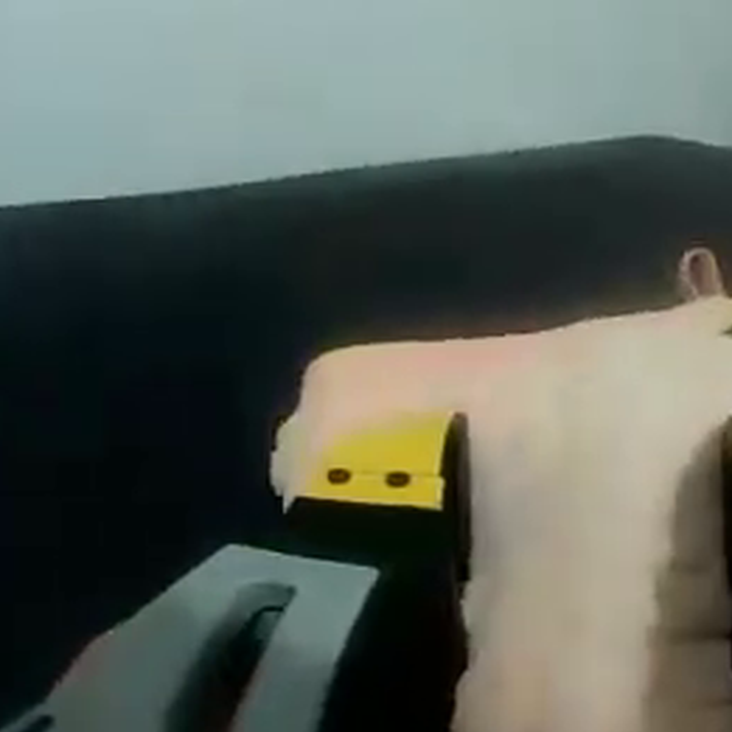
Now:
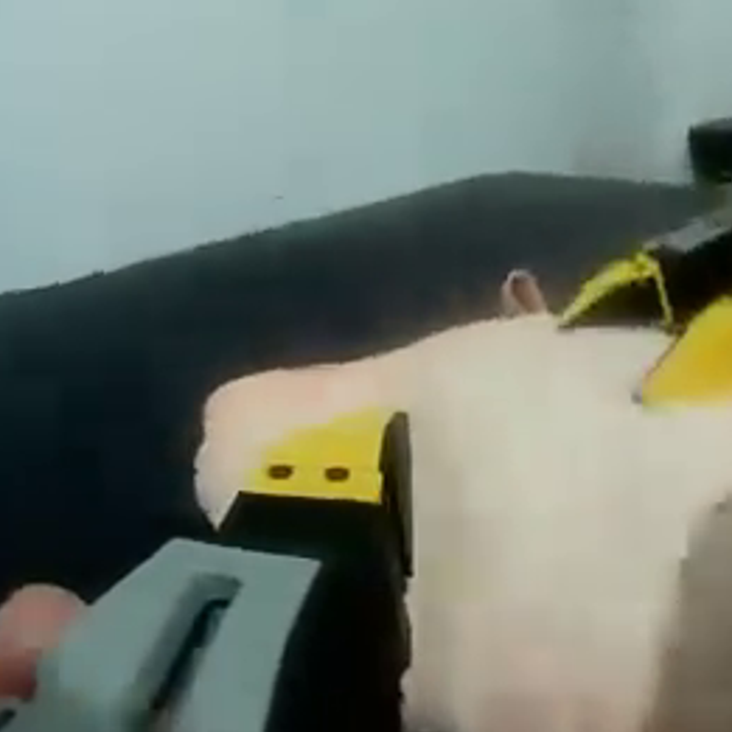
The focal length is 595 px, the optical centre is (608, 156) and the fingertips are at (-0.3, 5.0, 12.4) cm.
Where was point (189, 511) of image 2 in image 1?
[263, 485]
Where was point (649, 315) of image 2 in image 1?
out of view
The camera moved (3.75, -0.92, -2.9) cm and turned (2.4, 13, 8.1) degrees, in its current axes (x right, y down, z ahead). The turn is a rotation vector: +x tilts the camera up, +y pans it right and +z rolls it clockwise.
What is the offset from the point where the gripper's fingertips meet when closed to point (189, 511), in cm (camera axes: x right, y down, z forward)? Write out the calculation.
Same point in image 1: (263, 485)
Lens distortion: too large to triangulate
Depth ≈ 13.1 cm
Right of the camera ≈ -13.7 cm
Down from the camera ≈ 11.6 cm
Offset = (right, down, depth) - fingertips = (-13.7, 11.6, 13.1) - (-0.3, 5.0, 12.4) = (-13.4, 6.6, 0.7) cm
Between the fingers? no
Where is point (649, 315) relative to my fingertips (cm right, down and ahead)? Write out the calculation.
Same point in image 1: out of view, so can't triangulate
Depth ≈ 24.6 cm
Right of the camera ≈ 1.7 cm
Down from the camera ≈ 6.8 cm
Offset = (right, down, depth) - fingertips = (1.7, 6.8, 24.6) - (-0.3, 5.0, 12.4) = (2.0, 1.8, 12.2) cm
Between the fingers? no
